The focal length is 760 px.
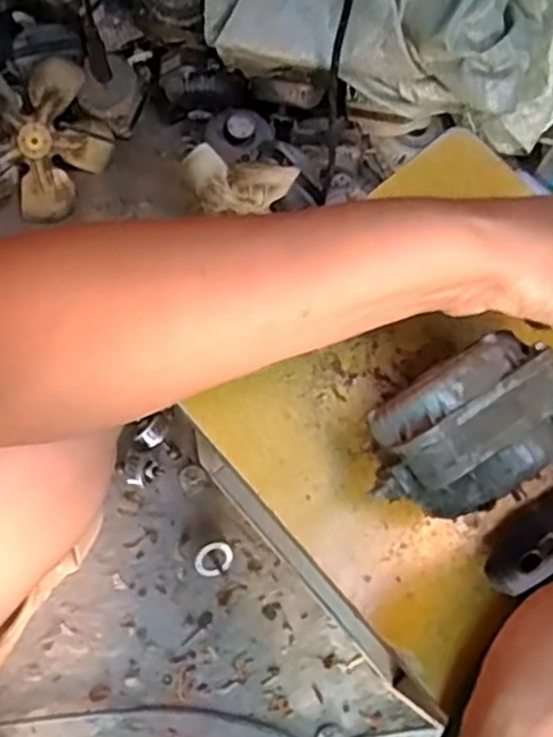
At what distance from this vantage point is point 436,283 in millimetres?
318

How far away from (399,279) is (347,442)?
128 mm

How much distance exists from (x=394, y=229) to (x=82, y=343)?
0.131m

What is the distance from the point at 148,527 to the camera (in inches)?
31.82

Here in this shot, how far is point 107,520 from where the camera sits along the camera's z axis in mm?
806

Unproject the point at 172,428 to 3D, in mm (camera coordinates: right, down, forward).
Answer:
(-116, 68, 827)

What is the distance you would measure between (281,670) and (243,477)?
45.5cm

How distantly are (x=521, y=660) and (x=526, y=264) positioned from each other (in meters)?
0.152

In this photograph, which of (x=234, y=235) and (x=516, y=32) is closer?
(x=234, y=235)

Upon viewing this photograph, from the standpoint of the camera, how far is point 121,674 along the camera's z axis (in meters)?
0.760

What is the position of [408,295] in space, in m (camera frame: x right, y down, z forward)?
(0.054, -0.030, 0.322)

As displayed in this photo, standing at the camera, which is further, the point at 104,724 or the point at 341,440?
the point at 104,724

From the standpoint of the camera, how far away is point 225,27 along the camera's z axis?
716mm

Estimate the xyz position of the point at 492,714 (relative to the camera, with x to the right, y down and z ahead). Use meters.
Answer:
(0.077, 0.124, 0.275)

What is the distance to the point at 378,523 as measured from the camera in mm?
406

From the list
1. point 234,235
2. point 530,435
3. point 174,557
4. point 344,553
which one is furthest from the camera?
point 174,557

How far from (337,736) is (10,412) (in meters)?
0.637

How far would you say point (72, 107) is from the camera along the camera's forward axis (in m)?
0.867

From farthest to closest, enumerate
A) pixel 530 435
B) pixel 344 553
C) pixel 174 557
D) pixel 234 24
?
1. pixel 174 557
2. pixel 234 24
3. pixel 344 553
4. pixel 530 435

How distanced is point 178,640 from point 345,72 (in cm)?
60.7

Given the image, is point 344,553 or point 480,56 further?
point 480,56

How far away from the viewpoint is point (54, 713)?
0.739 meters

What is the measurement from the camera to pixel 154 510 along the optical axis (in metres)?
0.815
